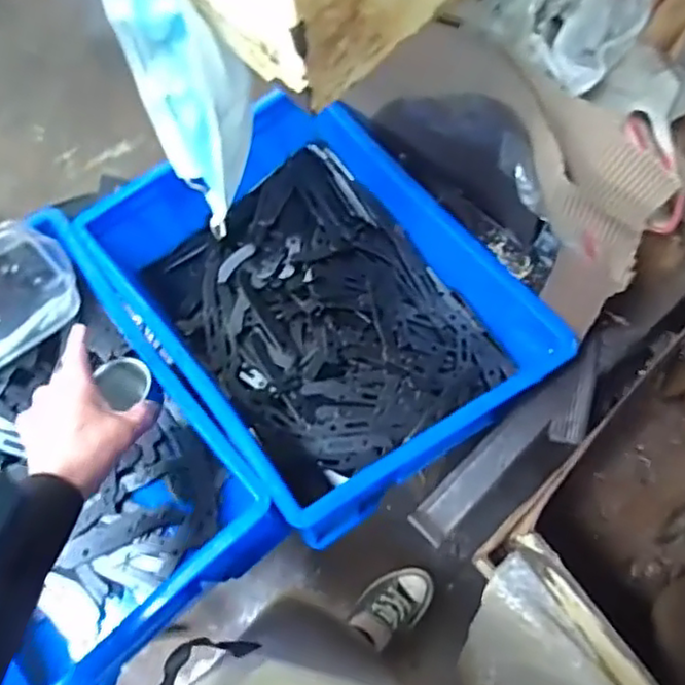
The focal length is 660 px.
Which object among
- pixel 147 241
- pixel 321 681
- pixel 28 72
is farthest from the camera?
pixel 28 72

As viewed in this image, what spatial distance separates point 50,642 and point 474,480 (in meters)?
0.43

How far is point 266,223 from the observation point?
0.76m

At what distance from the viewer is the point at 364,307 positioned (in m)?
0.72

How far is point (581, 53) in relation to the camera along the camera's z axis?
475 mm

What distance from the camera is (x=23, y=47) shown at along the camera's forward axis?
5.670 ft

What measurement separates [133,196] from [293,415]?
0.28m

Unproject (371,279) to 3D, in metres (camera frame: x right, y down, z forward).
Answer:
(0.032, -0.069, 0.718)

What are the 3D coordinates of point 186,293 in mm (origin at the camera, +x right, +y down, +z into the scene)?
(-174, -54, 738)

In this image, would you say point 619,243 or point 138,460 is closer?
point 619,243

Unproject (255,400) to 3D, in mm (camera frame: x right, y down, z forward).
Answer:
(-91, 61, 690)

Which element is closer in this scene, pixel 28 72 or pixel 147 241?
pixel 147 241

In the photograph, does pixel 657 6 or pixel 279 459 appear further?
pixel 279 459

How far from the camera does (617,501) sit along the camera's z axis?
0.65 m

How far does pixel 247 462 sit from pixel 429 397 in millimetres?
208

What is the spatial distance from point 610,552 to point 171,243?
0.56m

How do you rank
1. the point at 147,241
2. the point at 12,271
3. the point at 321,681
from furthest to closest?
the point at 147,241
the point at 12,271
the point at 321,681

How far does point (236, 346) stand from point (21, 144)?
137.1 centimetres

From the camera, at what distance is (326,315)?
720 millimetres

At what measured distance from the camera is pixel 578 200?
0.47m

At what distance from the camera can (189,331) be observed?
731 mm

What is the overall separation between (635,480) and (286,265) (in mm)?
426

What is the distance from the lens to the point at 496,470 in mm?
617
